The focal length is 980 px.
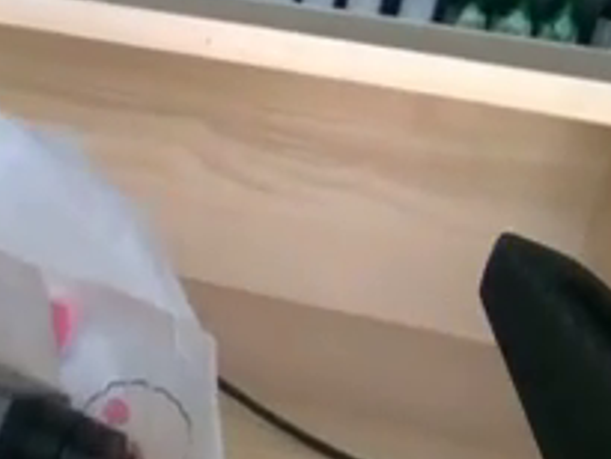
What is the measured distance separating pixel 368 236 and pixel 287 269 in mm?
50

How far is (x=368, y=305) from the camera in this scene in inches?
23.90

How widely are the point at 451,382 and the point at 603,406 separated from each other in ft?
1.474

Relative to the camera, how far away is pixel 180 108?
577mm

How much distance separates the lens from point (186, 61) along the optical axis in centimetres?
56.8

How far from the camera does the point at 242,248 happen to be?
0.602 meters

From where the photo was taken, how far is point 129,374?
39.4 centimetres

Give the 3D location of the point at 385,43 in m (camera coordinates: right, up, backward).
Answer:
(0.034, 0.085, -0.483)

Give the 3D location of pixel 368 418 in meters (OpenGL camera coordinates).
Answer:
(0.029, -0.093, -0.493)

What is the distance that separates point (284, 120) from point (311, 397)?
16.5 centimetres

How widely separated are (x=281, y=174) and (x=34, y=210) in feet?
0.935

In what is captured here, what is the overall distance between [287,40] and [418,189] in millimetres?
149

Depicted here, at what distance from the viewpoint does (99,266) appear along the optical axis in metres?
0.337

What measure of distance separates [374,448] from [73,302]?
16.0 cm

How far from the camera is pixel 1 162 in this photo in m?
0.296

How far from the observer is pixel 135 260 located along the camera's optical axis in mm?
345

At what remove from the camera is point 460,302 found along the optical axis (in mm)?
605

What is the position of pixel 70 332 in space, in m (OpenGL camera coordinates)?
(-0.099, -0.044, -0.408)
